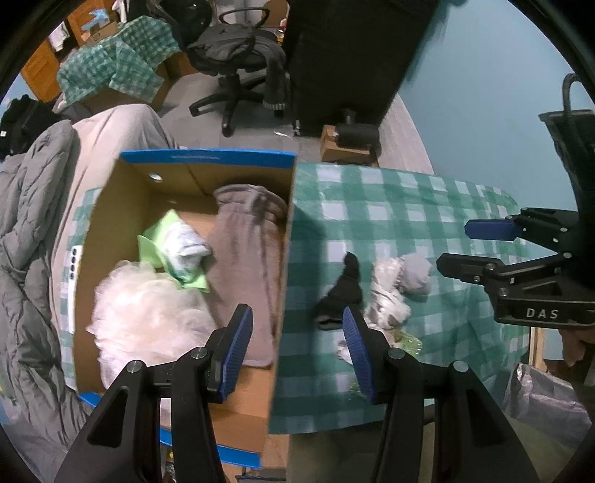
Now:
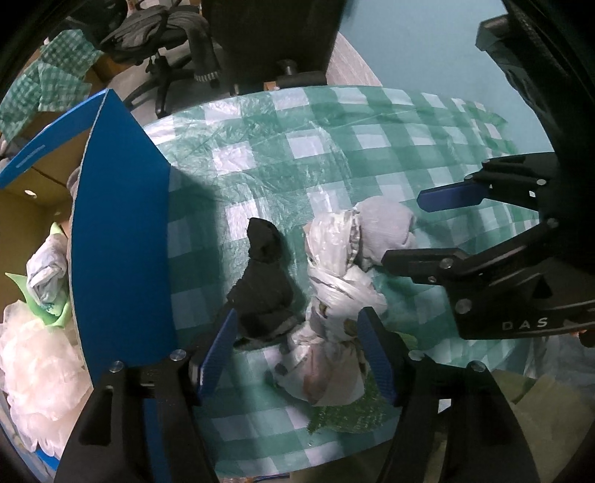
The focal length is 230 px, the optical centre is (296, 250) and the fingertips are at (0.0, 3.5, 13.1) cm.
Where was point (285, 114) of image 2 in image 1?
[368, 187]
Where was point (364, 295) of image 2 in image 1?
[401, 305]
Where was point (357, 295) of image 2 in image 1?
[397, 303]
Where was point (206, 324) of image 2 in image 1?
[302, 310]
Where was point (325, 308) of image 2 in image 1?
[380, 307]
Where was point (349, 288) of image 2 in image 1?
[394, 299]
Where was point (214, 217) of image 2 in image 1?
[320, 245]
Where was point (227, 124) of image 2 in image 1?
[331, 185]
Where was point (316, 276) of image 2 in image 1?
[377, 290]
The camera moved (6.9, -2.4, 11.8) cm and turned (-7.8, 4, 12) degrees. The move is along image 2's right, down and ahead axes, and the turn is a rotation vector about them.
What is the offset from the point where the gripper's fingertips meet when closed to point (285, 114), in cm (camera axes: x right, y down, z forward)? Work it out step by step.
Match in image 1: (368, 187)
Lens distortion: too large to triangulate
Estimated depth ≈ 19.0 cm
Right of the camera ≈ -1.1 cm
Down from the camera ≈ -13.0 cm
Offset = (right, down, depth) - fingertips = (-1.1, -13.0, 19.0) - (0.0, 3.5, 13.1) = (-1.1, -16.5, 5.9) cm
Between the fingers? no
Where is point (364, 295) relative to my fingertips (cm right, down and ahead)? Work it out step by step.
Match in image 1: (401, 305)
Lens distortion: small
With the camera's turn undone = (401, 305) rotated by (7.8, -4, -12) degrees = (386, 252)
Parallax in y = 252 - 295 = -43 px
Pixels from centre = 252 - 250 = 2 px
Depth = (focal length · move down - pixels from centre · move ahead) / parallax = (230 · (-2.4) - 2 · 11.8) / (-43) = (-552 - 23.6) / (-43) = -575.6 / (-43) = 13.4 cm
Right of the camera ≈ 4.2 cm
Down from the camera ≈ 2.8 cm
Offset = (right, down, depth) - fingertips = (4.2, 2.8, 13.4) - (0.0, 3.5, 13.1) = (4.2, -0.7, 0.3) cm
Between the fingers? maybe
